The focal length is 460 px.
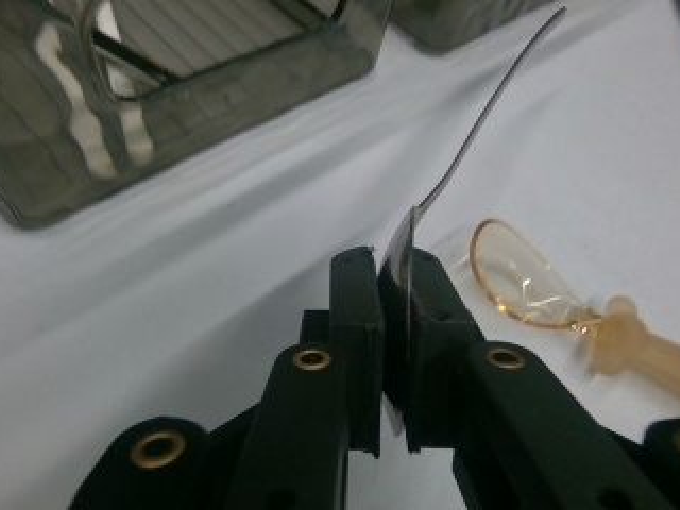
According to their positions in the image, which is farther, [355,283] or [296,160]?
[296,160]

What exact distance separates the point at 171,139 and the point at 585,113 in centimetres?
18.2

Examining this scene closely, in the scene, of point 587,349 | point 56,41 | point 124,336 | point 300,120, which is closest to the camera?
point 56,41

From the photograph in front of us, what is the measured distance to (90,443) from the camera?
0.356 feet

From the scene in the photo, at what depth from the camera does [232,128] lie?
16.1cm

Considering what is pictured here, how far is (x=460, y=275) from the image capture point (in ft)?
0.501

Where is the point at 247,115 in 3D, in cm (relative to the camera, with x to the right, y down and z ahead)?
(-3.2, -4.9, 16.2)

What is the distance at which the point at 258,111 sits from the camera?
164 millimetres

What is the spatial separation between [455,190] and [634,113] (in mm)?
116

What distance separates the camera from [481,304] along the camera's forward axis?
14.8cm

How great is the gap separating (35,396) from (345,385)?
9.0 centimetres

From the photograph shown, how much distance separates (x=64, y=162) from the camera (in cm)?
12.2

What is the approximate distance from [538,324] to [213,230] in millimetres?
107

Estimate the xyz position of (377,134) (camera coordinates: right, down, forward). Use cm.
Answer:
(1.4, -4.7, 17.9)

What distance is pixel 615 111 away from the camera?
21.7cm

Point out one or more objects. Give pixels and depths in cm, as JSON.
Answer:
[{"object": "smoky translucent bin", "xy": [154, 117], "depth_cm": 13.2}, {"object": "amber plastic spoon", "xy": [632, 345], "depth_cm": 13.8}, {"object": "metal spoon", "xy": [483, 117], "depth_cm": 19.5}]

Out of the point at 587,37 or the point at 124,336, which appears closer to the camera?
the point at 124,336

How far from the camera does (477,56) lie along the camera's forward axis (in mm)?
219
